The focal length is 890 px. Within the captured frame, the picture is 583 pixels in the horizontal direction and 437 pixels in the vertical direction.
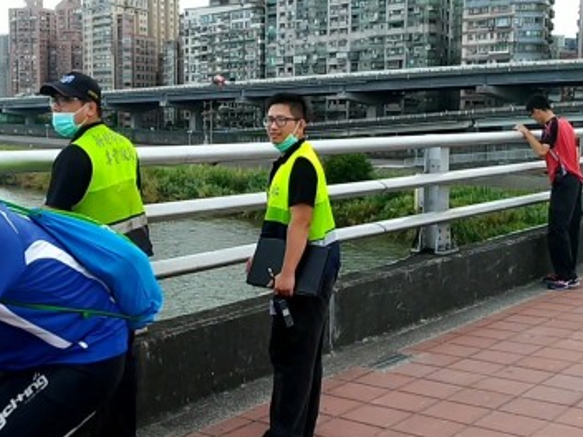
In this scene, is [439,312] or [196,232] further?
[196,232]

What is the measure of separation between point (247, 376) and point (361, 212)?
22.9m

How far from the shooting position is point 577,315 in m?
6.57

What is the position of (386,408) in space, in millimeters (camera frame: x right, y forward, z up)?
(477, 4479, -952)

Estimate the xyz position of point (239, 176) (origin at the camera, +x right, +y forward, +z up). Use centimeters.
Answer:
(-152, 2574, 123)

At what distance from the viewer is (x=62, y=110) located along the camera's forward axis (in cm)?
395

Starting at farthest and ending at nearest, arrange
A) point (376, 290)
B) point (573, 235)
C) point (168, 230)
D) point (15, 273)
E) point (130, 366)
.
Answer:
1. point (168, 230)
2. point (573, 235)
3. point (376, 290)
4. point (130, 366)
5. point (15, 273)

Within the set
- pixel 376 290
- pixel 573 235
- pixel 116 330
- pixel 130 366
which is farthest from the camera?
pixel 573 235

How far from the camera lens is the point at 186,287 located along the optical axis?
15526 mm

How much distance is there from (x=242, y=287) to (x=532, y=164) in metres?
8.16

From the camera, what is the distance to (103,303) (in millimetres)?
2244

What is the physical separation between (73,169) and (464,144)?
3.71m

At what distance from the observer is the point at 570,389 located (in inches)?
190

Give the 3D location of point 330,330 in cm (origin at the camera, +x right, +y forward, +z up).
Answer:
(23, 540, -68)

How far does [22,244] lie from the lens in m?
2.03

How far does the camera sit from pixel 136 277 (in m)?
2.29

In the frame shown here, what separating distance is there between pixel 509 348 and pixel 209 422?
2.26 m

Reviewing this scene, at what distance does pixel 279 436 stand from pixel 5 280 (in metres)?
2.16

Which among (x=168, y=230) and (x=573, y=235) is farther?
(x=168, y=230)

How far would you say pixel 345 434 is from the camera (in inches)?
163

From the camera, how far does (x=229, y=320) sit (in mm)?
4598

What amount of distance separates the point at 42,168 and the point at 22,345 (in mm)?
1794
